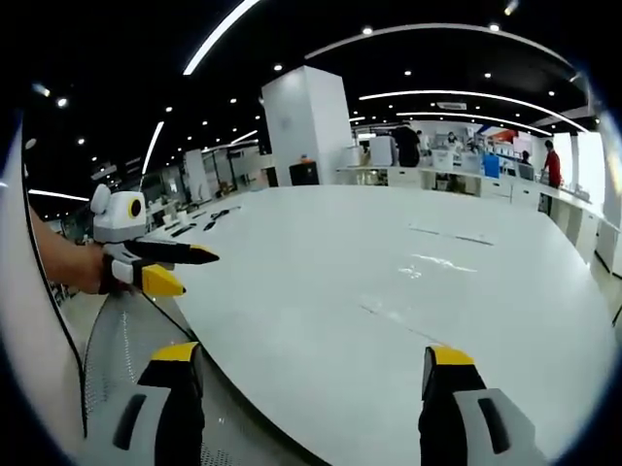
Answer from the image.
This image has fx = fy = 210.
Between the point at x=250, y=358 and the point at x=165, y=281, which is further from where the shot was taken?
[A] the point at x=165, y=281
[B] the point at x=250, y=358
[B]
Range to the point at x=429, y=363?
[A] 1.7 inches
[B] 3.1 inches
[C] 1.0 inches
[B]
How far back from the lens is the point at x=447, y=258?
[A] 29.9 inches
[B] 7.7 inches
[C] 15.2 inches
[C]
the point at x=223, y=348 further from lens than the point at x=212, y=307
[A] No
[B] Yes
[A]
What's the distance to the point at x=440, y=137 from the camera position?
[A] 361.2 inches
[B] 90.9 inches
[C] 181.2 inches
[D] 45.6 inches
[C]
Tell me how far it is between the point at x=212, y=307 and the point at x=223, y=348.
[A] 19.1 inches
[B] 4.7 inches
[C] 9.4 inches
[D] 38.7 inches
[B]
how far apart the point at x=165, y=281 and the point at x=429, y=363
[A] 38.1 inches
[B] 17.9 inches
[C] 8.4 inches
[C]
